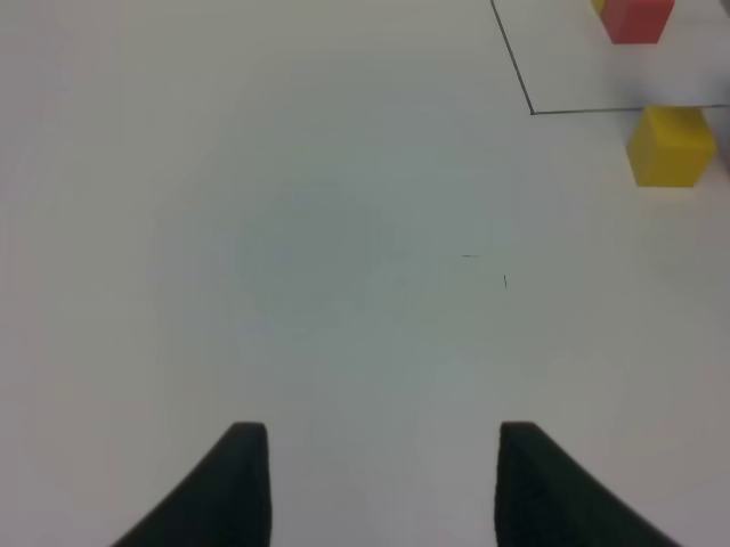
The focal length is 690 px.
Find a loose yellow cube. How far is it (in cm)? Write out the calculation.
Location: (672, 145)
Edge pixels: (627, 145), (715, 148)
Size in pixels = √((715 − 627)² + (148 − 145)²) = 88 px
True size ≈ 5.0 cm
Distance from the camera = focal length × true size ÷ size in pixels = 690 × 5.0 ÷ 88 = 39.2 cm
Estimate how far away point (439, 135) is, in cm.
43.4
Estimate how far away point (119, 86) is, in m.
0.461
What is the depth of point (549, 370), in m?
0.321
